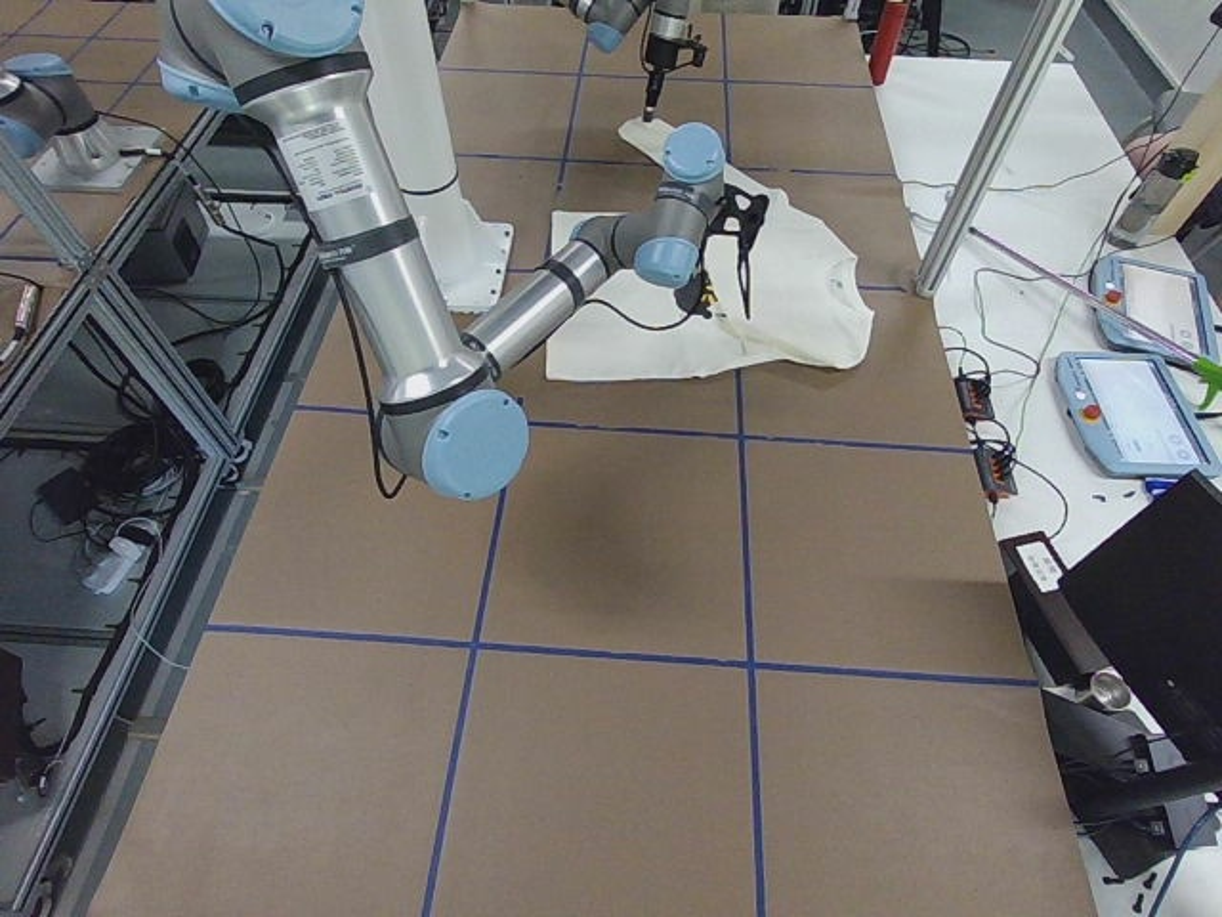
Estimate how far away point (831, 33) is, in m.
2.081
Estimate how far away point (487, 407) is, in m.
0.698
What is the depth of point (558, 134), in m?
1.778
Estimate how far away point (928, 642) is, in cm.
102.7
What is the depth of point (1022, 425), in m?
1.373
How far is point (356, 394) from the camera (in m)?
1.286
